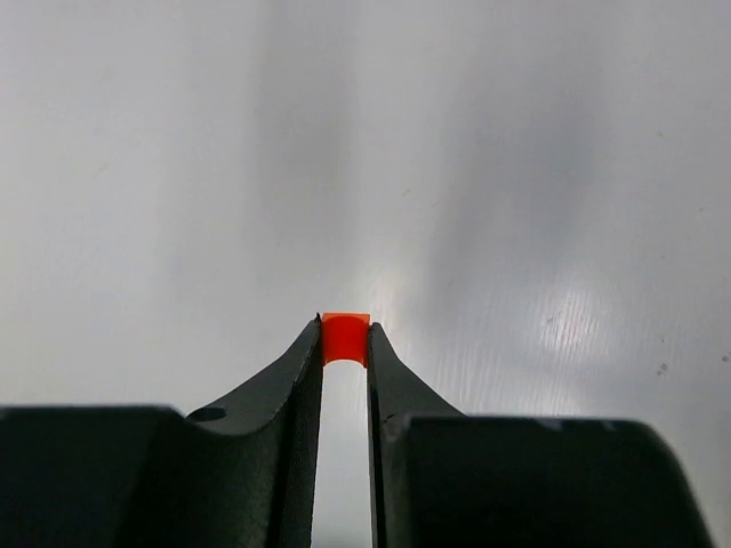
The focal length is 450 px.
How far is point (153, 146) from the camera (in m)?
0.380
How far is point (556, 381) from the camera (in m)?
0.331
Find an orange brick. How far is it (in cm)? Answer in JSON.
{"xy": [345, 339], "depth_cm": 15.1}
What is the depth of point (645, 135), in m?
0.309
